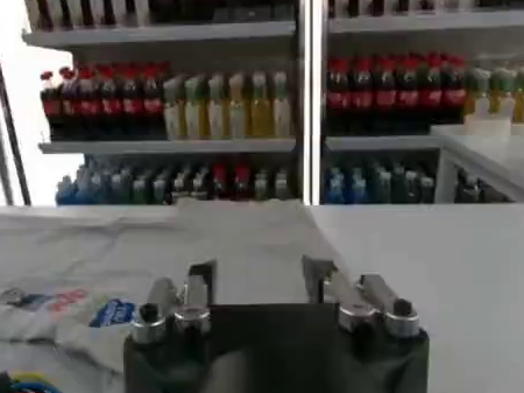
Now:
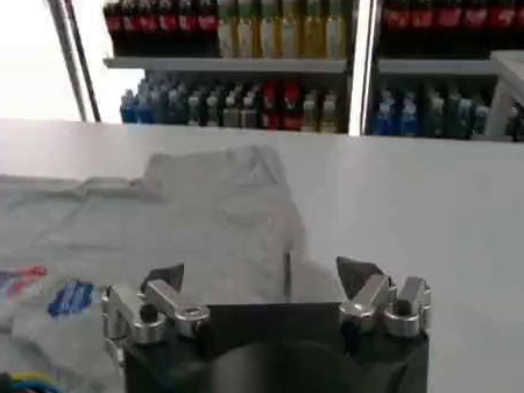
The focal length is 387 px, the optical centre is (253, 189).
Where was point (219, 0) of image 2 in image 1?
[165, 84]
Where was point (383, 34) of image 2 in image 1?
[328, 114]
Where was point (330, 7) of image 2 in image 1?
[275, 90]
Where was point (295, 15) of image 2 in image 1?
[242, 98]
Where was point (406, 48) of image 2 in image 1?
[350, 126]
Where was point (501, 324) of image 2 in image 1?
out of view
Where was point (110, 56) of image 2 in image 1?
[46, 141]
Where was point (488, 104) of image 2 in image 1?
[432, 175]
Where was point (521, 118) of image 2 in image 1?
[461, 186]
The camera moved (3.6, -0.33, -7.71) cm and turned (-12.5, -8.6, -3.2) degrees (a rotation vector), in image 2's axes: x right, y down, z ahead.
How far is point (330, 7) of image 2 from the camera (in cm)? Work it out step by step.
In image 1: (275, 90)
Lens distortion: small
Corrected for the turn = (275, 90) rotated by (12.5, 8.6, 3.2) degrees = (348, -7)
Disparity in x = 348 - 330 = 18 px
Pixels from centre = 348 - 253 = 95 px
Depth = (focal length * move right - pixels from centre * move ahead) / disparity = (387 * 3.6 - 95 * (-7.71)) / 18 = (1393.2 - (-732.45)) / 18 = 2125.65 / 18 = 118.1 cm
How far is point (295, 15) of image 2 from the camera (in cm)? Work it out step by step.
In image 1: (242, 98)
Lens distortion: small
Corrected for the turn = (242, 98) rotated by (12.5, 8.6, 3.2) degrees = (310, 2)
Disparity in x = 310 - 295 = 15 px
Pixels from centre = 310 - 253 = 57 px
Depth = (focal length * move right - pixels from centre * move ahead) / disparity = (387 * 3.6 - 57 * (-7.71)) / 15 = (1393.2 - (-439.47)) / 15 = 1832.67 / 15 = 122.2 cm
